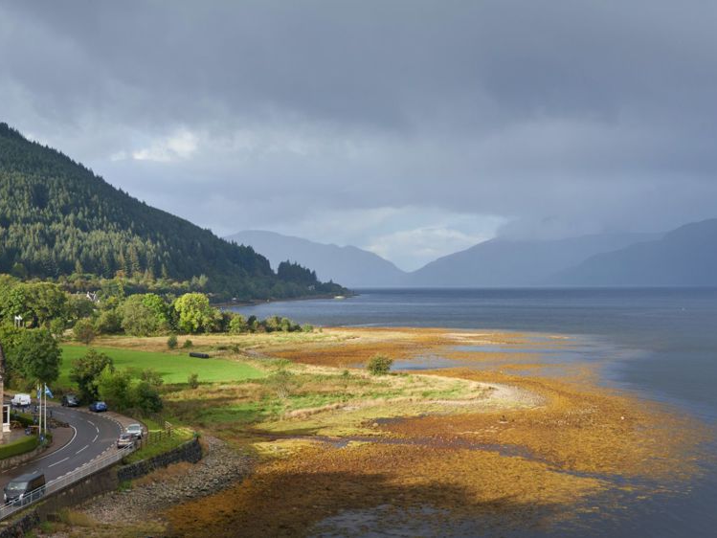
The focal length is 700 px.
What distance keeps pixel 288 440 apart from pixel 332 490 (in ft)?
58.0

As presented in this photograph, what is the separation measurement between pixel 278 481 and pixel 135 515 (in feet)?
43.0

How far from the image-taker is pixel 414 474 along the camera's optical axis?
205 ft

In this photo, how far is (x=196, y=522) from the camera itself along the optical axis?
5071 cm

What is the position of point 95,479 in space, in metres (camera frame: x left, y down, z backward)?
(20.10, 16.03, -53.02)

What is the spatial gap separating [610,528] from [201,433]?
4337 cm

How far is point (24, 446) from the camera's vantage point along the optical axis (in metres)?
58.8

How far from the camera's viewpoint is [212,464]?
213 ft

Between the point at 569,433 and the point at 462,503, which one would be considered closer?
the point at 462,503

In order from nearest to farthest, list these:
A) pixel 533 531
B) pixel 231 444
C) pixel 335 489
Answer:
pixel 533 531
pixel 335 489
pixel 231 444

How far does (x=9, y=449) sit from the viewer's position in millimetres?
56883

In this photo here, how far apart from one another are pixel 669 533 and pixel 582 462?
54.4 feet

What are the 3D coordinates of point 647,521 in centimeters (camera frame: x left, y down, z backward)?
(-2105, 1837, -5110)

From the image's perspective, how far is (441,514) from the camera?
5245cm

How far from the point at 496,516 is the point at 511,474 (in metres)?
10.7

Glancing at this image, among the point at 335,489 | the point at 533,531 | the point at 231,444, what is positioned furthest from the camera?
the point at 231,444

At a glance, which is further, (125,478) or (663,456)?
(663,456)

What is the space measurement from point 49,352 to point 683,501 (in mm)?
64077

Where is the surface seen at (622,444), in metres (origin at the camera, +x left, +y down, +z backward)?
(-27.26, 18.13, -72.39)

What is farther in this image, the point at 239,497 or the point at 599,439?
the point at 599,439

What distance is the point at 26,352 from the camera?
76011 millimetres

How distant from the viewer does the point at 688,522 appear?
51.1m

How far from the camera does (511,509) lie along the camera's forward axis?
53.3 metres
